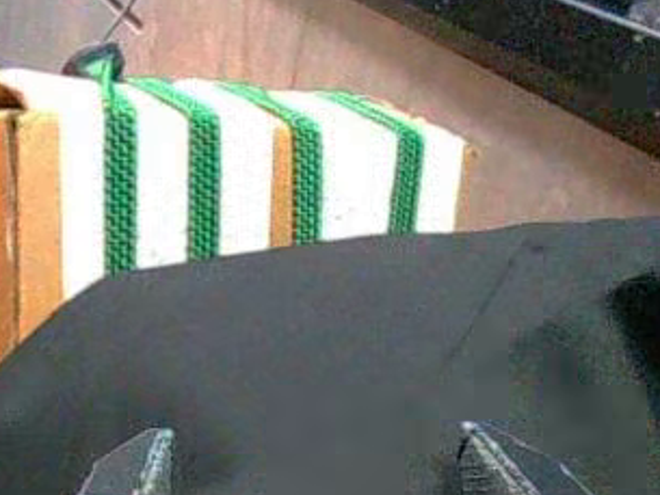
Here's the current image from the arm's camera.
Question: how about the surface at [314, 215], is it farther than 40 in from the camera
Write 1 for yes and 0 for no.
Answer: 0

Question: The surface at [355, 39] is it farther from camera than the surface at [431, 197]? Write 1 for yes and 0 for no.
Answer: 1

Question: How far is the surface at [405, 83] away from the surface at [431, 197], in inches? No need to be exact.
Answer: 13 in

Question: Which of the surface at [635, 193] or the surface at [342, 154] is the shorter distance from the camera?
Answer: The surface at [342, 154]

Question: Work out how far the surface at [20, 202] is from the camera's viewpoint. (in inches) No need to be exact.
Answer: 14 in

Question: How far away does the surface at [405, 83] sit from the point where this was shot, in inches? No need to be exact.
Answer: 31 in

